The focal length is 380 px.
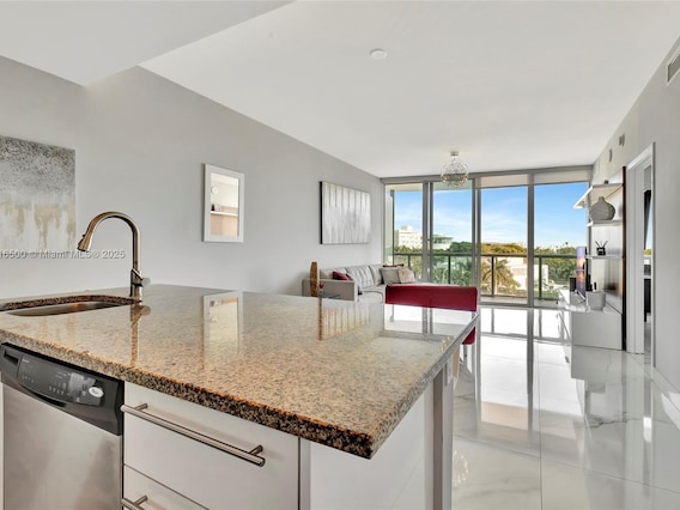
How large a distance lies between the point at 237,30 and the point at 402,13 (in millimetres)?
1093

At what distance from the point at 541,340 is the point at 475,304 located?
1450 mm

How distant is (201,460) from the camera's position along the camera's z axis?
28.6 inches

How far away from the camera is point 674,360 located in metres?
2.72

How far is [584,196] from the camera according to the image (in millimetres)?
4902

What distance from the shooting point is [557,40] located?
261 cm

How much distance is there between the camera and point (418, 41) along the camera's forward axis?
8.75 ft

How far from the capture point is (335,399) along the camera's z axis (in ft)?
2.10

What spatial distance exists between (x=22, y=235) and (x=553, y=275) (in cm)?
736

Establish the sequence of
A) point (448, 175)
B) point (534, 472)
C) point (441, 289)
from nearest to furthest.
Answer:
point (534, 472)
point (441, 289)
point (448, 175)

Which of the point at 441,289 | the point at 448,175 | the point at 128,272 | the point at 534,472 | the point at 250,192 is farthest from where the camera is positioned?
the point at 448,175

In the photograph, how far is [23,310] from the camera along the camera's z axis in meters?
1.70

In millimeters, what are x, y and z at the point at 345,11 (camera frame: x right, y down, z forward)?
(36, -1491, 2335)

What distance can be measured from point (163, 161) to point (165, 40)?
1290mm

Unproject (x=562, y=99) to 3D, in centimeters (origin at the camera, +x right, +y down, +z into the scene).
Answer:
(217, -151, 364)

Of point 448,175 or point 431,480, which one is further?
point 448,175

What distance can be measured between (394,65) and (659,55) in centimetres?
200

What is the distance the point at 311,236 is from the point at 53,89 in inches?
133

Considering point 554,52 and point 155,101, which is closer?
point 554,52

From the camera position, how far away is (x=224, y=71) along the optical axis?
3176 mm

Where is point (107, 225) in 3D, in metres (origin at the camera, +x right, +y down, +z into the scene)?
(-1.77, -0.22, 2.98)

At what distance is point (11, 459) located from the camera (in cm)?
120

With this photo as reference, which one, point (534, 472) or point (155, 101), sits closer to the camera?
point (534, 472)
